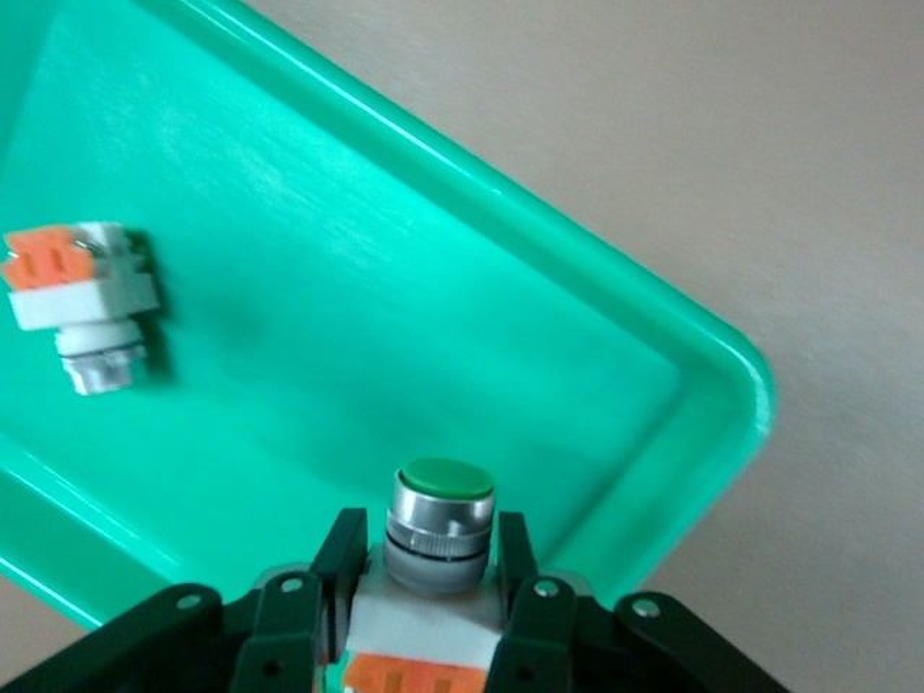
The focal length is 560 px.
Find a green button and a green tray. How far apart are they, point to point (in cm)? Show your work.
Green button: pixel (451, 480), depth: about 14.1 cm
Green tray: pixel (380, 306), depth: about 21.4 cm
Offset in the image plane: about 5.7 cm
Depth offset = 21.4 - 14.1 = 7.3 cm
Total distance = sqrt(offset in the image plane^2 + depth offset^2) = sqrt(5.7^2 + 7.3^2) = 9.3 cm
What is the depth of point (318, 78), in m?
0.17
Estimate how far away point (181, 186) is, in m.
0.21
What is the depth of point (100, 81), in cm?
20.9
